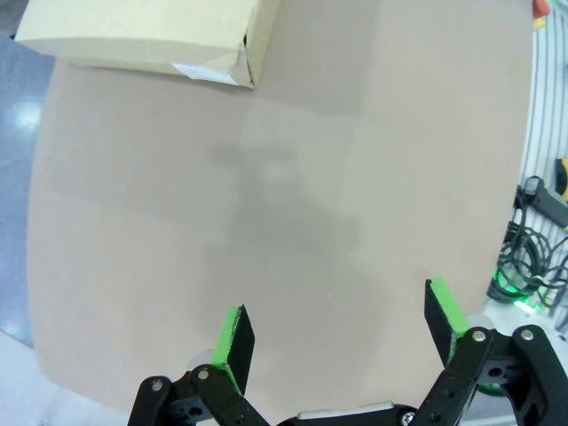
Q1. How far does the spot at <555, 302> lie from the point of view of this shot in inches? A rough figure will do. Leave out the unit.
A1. 16

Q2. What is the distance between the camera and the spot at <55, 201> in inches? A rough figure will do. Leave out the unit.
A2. 12

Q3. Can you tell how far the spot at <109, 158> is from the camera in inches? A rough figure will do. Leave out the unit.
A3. 12

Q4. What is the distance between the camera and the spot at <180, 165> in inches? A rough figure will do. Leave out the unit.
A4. 12

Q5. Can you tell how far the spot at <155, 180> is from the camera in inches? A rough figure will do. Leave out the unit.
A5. 12

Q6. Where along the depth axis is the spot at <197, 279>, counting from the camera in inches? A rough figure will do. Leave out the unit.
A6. 13

